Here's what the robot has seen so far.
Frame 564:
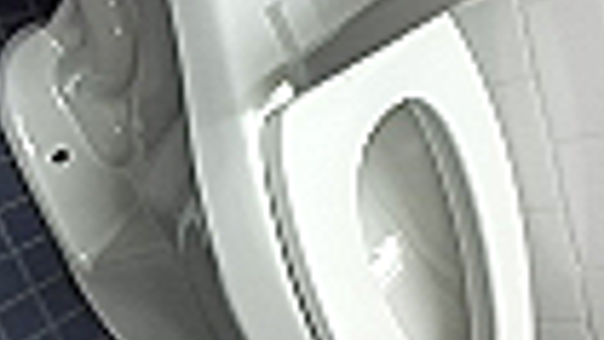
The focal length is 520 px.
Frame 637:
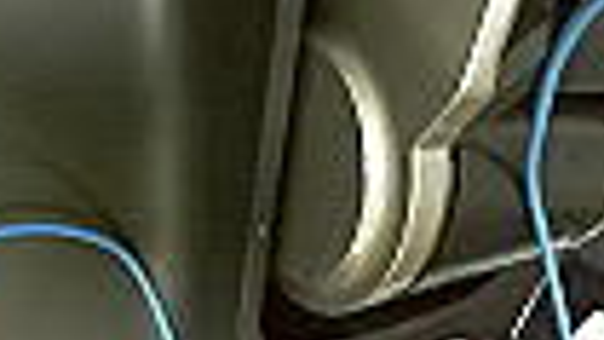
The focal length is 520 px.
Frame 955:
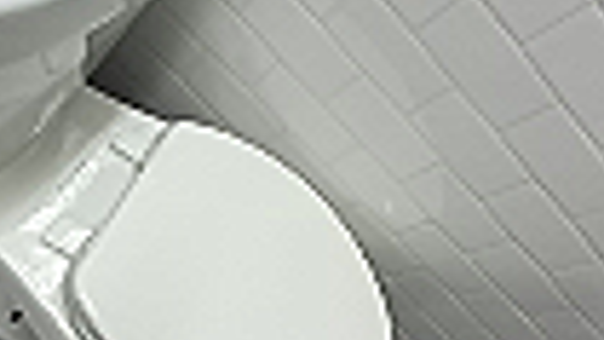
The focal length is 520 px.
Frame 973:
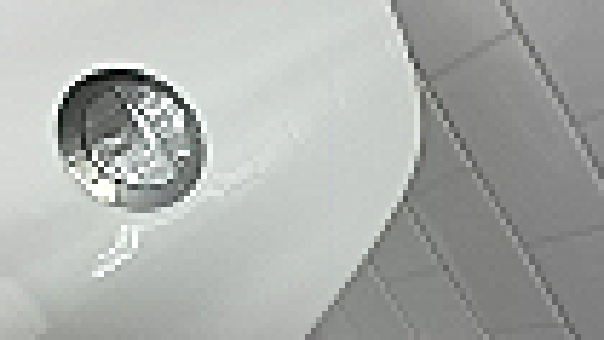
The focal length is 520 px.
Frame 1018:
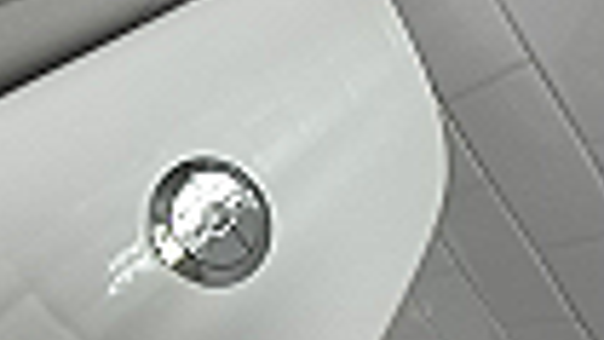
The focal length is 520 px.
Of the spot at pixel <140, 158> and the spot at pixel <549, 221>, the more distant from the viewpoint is the spot at pixel <549, 221>.
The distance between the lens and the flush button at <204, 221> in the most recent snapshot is 22.5 centimetres.
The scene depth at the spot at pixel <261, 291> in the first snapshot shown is 32.3 centimetres.
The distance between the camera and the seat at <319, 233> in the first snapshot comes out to 33.1 centimetres.
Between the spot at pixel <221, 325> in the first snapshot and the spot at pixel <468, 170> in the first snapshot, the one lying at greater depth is the spot at pixel <468, 170> in the first snapshot.
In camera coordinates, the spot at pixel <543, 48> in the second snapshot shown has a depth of 14.9 centimetres.
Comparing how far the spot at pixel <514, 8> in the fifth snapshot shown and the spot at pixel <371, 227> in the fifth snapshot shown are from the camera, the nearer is the spot at pixel <371, 227> in the fifth snapshot shown.
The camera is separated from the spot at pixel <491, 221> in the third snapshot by 67.3 centimetres.
